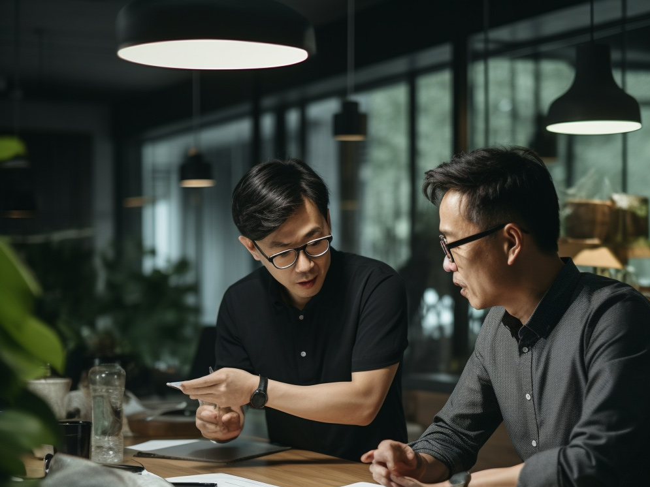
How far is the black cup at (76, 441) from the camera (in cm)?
202.7
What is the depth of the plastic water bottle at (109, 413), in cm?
217.4
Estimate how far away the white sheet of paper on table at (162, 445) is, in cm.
241.8
